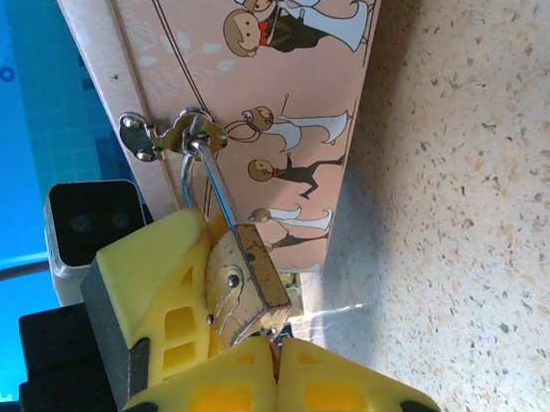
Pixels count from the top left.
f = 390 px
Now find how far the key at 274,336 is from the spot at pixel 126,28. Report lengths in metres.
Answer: About 0.097 metres.
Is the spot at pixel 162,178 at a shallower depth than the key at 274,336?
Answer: no
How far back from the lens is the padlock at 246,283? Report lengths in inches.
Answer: The camera is 3.7 inches from the padlock at 246,283.
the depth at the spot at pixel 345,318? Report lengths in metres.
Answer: About 0.326 metres.
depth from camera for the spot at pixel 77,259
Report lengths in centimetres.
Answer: Roughly 17.3 centimetres.
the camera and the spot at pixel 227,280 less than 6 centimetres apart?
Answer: no
